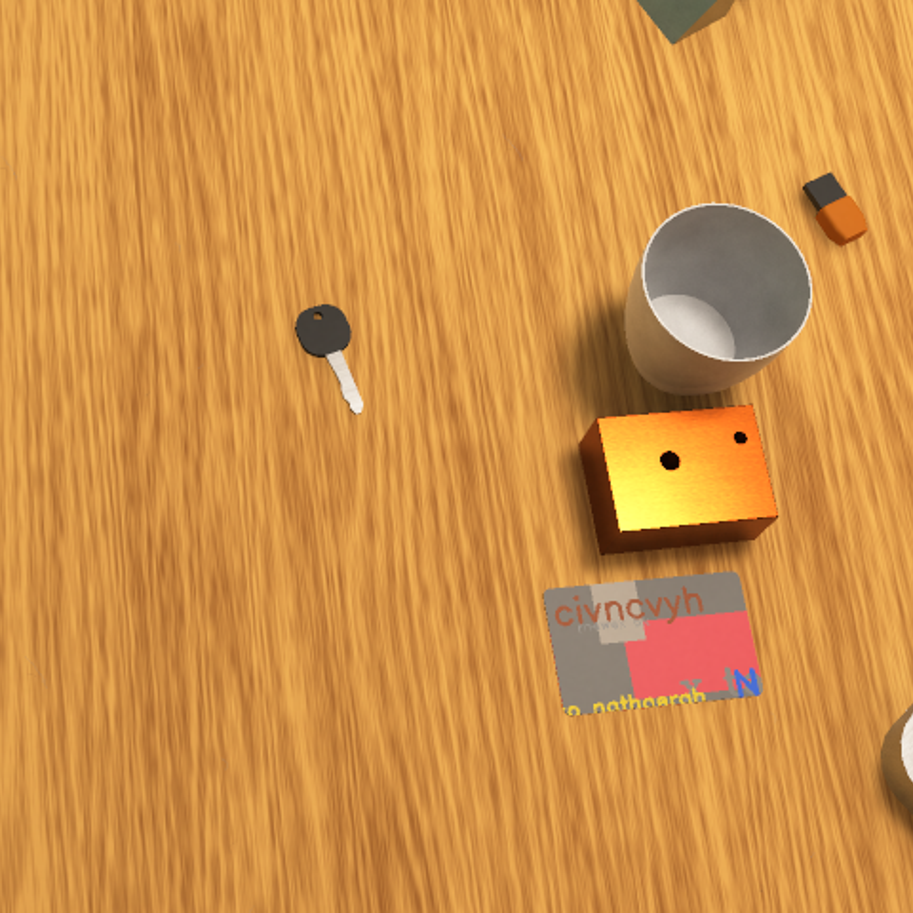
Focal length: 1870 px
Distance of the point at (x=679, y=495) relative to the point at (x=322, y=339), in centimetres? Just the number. 16.6
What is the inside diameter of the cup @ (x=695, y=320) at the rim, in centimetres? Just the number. 7.0
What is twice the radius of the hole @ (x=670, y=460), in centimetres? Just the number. 0.9
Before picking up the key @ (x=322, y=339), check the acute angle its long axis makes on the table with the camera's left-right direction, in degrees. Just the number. 67
